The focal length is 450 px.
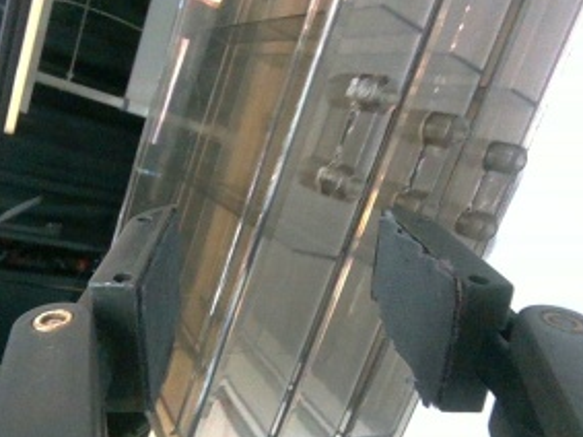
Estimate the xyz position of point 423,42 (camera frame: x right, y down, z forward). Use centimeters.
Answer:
(3.9, -5.2, 13.9)

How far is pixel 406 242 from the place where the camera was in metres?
0.090

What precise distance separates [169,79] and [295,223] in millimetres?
129

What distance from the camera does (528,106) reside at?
172 mm

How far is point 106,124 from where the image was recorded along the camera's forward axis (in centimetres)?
177.7

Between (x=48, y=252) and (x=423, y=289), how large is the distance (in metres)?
1.407

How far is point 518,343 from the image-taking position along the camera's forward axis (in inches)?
2.77

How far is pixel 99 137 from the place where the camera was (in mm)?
1773

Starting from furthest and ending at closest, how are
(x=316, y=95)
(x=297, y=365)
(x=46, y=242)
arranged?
(x=46, y=242)
(x=297, y=365)
(x=316, y=95)

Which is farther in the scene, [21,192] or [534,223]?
[21,192]

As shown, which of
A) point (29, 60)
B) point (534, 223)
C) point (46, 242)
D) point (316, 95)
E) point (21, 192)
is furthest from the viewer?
point (21, 192)

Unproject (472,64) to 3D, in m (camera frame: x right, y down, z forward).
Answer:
(0.057, -0.049, 0.152)

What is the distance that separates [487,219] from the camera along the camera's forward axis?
17.0cm

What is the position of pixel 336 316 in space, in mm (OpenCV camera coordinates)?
(15, 33, 155)

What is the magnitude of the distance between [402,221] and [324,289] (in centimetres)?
5.7

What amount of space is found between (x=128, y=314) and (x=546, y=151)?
0.162 m

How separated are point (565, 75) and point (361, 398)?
0.461 feet

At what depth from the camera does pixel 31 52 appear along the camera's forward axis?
964 millimetres

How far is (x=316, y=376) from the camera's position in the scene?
0.158m

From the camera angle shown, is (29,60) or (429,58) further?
(29,60)

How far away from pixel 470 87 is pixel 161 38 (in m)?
1.458

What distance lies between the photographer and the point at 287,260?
5.38 inches
